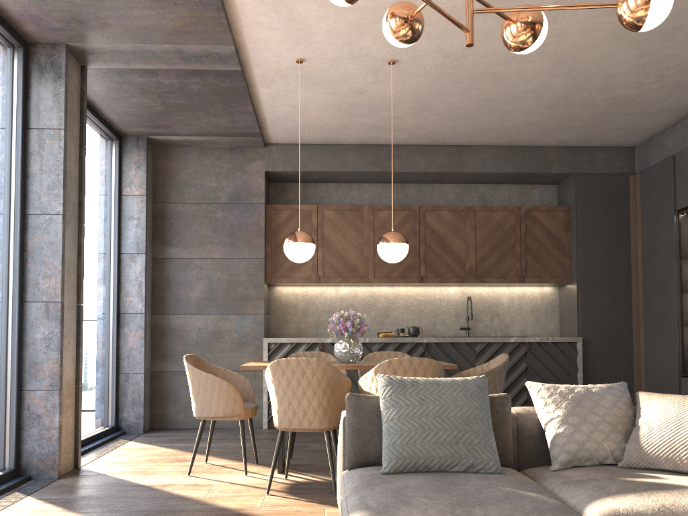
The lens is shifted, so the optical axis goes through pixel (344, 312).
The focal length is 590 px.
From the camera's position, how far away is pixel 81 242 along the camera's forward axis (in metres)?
4.40

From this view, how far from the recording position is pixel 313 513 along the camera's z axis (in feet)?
10.6

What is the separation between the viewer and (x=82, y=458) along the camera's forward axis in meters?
4.69

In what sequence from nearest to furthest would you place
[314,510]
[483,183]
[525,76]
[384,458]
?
[384,458] < [314,510] < [525,76] < [483,183]

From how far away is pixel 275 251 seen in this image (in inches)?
256

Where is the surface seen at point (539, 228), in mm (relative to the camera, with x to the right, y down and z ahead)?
(2180, -934, 6627)

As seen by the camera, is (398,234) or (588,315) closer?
(398,234)

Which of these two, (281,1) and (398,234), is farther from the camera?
(398,234)

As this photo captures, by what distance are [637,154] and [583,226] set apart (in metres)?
1.01

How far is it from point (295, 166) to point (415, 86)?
186cm

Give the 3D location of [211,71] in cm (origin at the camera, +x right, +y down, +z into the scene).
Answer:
(-102, -186, 457)

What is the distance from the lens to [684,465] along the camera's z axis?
245 cm

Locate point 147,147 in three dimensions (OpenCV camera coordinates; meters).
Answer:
(-2.01, -1.68, 6.06)

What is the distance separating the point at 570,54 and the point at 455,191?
2622mm

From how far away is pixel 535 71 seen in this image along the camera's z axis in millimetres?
4695

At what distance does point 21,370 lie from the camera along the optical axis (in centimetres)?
402

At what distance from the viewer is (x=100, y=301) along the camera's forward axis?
18.3 ft

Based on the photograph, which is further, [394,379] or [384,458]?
[394,379]

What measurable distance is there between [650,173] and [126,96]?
523 centimetres

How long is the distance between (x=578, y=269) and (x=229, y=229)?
3.81 m

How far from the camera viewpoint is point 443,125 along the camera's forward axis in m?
5.90

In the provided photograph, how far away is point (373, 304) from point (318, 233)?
1.06m

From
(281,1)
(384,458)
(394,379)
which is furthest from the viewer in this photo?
(281,1)
